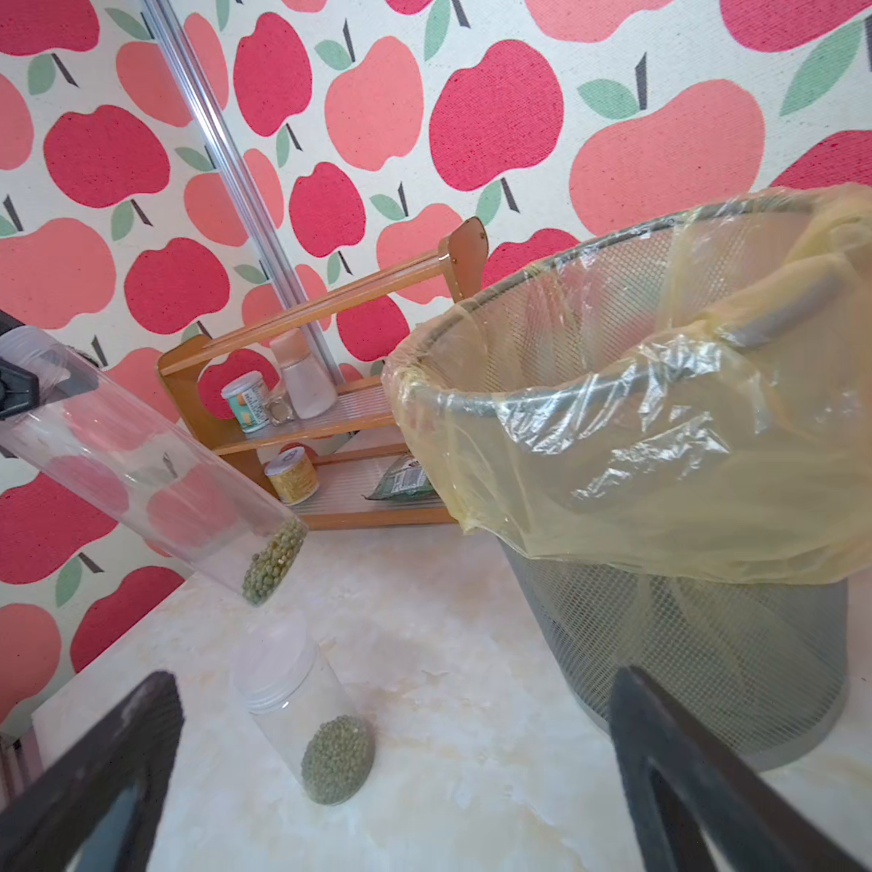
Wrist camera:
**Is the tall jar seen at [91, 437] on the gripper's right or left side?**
left

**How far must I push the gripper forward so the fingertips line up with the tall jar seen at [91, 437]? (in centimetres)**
14.0

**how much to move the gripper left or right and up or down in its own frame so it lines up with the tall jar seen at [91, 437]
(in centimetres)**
14.3 to the left, 2.2 down

